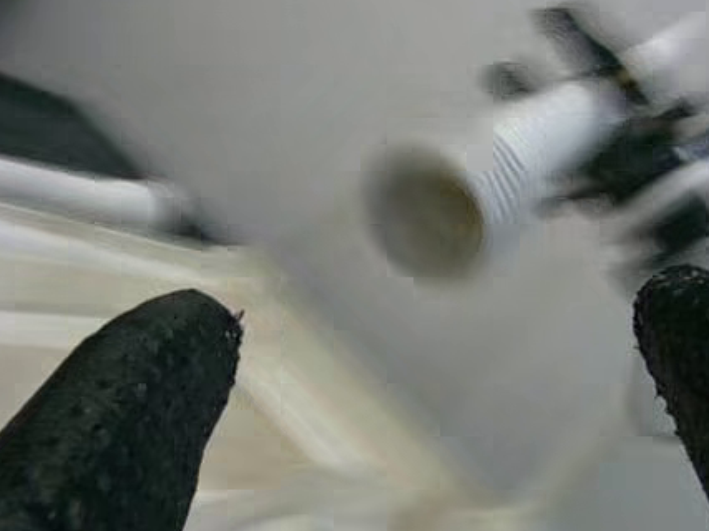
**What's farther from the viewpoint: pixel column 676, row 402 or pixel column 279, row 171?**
pixel column 279, row 171

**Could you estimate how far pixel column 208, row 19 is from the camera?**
around 30.8in

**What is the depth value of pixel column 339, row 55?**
around 29.7in

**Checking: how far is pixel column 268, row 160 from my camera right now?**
around 30.3in

